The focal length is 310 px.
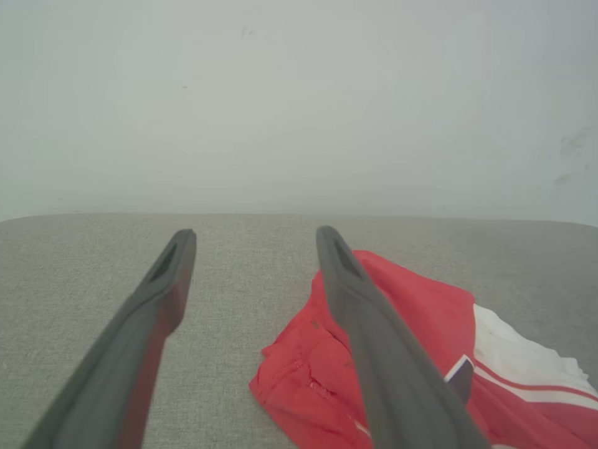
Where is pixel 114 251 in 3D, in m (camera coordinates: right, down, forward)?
(-0.226, 0.033, 0.354)

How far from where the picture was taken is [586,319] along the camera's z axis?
0.343 meters

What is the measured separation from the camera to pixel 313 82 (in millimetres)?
547

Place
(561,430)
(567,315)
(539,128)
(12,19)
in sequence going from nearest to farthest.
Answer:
(561,430), (567,315), (12,19), (539,128)

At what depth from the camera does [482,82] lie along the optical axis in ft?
1.962

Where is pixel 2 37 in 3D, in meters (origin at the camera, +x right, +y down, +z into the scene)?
(-0.484, -0.308, 0.425)

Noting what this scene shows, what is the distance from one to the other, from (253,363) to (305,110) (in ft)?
1.504

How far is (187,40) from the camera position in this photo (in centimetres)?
48.0

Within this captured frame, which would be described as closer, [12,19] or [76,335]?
[76,335]

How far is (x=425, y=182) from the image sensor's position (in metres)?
0.688

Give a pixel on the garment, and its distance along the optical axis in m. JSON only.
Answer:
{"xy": [422, 312], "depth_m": 0.234}

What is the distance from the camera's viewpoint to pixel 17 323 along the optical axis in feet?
0.822

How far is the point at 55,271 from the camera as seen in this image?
1.025 feet

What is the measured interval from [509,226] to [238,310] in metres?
0.479

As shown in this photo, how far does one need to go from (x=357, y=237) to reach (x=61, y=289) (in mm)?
358

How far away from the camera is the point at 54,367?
22.3cm

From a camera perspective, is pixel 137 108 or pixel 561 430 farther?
pixel 137 108

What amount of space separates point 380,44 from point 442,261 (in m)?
0.387
